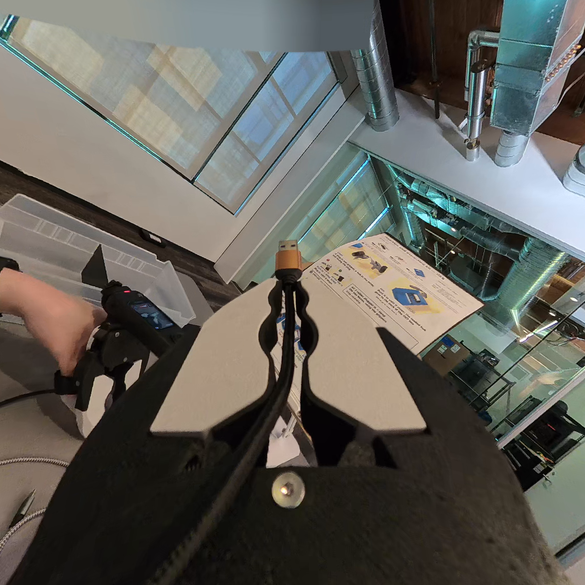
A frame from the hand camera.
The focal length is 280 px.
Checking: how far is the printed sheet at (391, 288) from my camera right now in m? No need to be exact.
It's roughly 0.6m from the lens.

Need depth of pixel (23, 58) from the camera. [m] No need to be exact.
Roughly 1.9m.

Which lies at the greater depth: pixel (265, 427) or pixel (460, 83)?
Pixel (460, 83) is deeper.

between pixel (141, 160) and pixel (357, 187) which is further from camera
Farther: pixel (357, 187)

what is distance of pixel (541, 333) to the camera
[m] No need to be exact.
About 4.3m.

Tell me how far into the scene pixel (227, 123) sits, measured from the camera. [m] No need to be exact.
2.9m, roughly.

